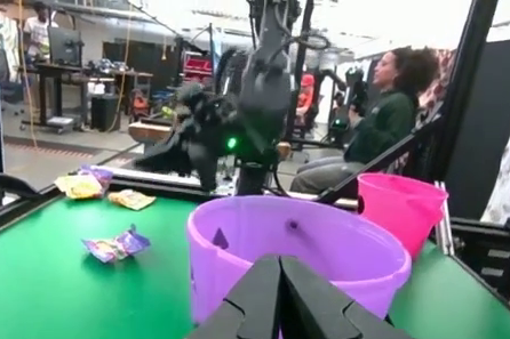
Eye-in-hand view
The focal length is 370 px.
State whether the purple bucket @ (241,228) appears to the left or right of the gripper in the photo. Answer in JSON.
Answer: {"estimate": "left"}
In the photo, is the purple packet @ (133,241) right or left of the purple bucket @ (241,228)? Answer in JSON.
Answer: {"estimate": "left"}
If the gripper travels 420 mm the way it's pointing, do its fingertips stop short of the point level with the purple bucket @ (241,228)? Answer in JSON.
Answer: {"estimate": false}
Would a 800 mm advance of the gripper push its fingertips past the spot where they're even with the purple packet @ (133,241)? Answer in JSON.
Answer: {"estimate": true}
